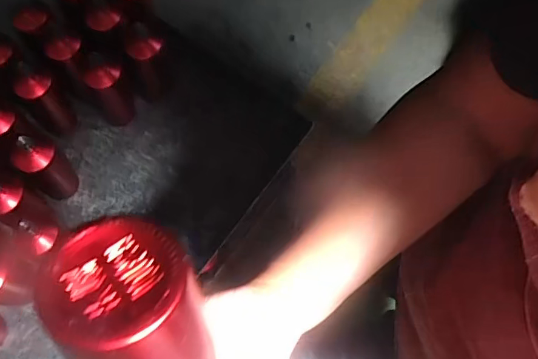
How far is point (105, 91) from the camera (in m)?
0.920
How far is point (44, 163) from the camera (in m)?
0.867
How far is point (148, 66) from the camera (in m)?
0.922
